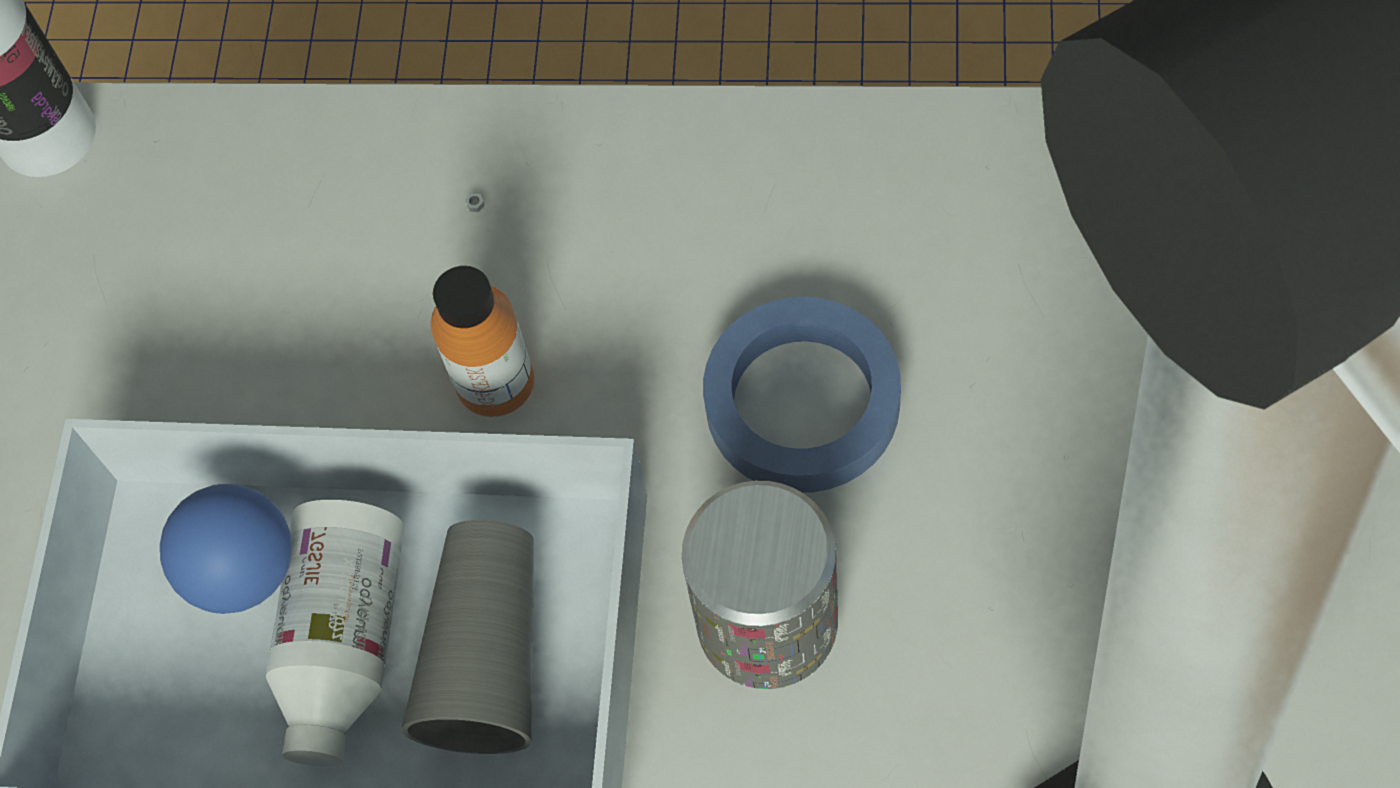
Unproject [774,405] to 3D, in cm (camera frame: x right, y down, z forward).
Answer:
(4.1, 0.6, 113.0)

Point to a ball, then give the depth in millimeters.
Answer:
[225,548], 1010 millimeters

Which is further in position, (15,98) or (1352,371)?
(15,98)

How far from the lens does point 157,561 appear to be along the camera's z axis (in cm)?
111.3

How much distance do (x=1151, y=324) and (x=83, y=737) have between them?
786 millimetres

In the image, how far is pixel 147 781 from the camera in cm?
106.1

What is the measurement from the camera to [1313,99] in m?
0.370

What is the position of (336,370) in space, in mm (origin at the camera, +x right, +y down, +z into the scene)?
(-206, -13, 1159)

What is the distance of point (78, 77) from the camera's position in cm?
207.2

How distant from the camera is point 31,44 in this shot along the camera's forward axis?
1145 mm

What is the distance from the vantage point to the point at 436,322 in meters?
1.072

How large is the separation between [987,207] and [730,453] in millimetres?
216

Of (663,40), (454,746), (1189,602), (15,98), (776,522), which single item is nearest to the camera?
(1189,602)

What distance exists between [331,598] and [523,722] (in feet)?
0.383

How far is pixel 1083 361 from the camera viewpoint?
1.128m

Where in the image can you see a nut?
(474,198)

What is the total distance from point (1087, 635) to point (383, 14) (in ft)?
4.107

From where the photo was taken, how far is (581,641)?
3.532ft
